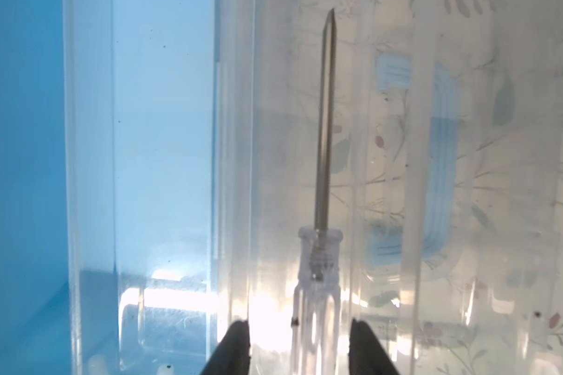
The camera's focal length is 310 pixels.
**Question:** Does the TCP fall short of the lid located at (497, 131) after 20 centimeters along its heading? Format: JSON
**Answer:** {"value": false}

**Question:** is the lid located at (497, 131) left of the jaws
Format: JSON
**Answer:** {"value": false}

